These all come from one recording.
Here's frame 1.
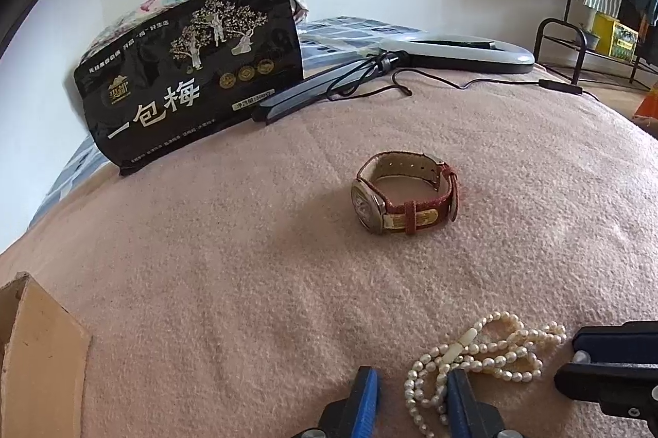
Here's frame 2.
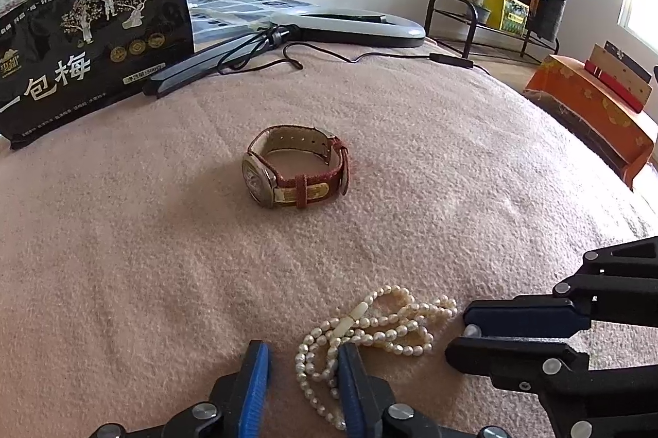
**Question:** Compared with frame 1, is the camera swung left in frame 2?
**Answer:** no

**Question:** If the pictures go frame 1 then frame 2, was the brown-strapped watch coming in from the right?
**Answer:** yes

